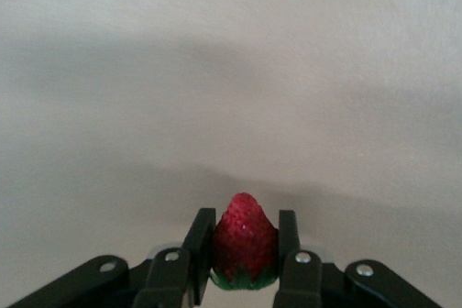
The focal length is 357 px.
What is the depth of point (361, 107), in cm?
18.7
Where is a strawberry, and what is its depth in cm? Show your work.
Pixel: (244, 250)
Edge pixels: (244, 193), (244, 289)
Apparent size = 289 - 193 = 96 px
Actual size: about 3.7 cm
Distance from the camera = focal length * actual size / apparent size = 357 * 3.7 / 96 = 13.8 cm
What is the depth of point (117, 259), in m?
0.11
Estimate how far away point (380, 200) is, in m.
0.20
